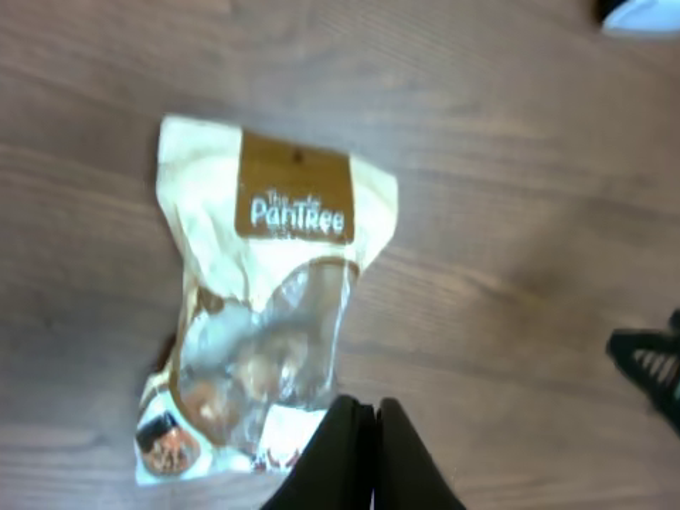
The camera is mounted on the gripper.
Point x=395, y=278 is at a depth of 337 mm.
Point x=281, y=214 sits 265 mm from the camera.
Point x=115, y=271 sits 289 mm from the camera.
The depth of point x=544, y=394 is 387 mm.
